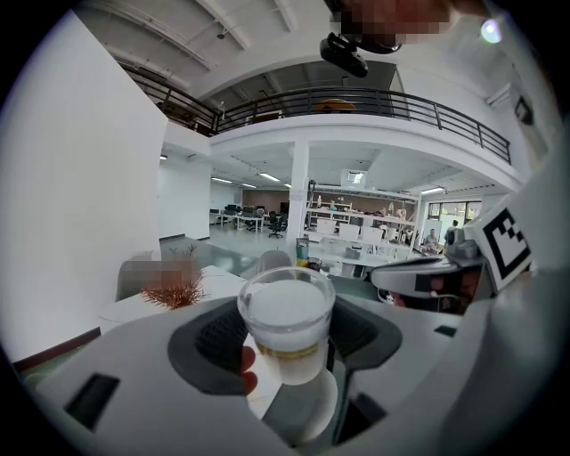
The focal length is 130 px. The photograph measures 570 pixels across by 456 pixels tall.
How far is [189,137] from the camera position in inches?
94.27

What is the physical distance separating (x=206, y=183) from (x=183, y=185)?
87.1cm

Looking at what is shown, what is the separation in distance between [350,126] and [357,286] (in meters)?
2.69

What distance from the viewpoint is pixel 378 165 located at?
8.713 feet

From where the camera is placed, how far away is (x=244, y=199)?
6384 mm

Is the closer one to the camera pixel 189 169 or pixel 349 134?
pixel 349 134

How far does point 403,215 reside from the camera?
1.91 metres

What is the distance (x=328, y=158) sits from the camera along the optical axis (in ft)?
10.42

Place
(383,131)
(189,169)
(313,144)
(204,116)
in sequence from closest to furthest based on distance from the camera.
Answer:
(383,131)
(313,144)
(204,116)
(189,169)

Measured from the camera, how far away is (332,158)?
3120mm

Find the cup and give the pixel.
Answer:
[287, 325]

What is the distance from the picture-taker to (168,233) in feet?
11.02

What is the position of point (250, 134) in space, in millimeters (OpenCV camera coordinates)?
(-730, -1968, 2426)

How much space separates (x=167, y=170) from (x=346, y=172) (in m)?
4.63

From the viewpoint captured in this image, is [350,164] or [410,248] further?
[350,164]

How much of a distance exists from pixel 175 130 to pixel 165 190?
182.6cm

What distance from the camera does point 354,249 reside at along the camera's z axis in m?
2.19

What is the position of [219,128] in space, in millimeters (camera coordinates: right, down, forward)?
(-1990, -2999, 3262)
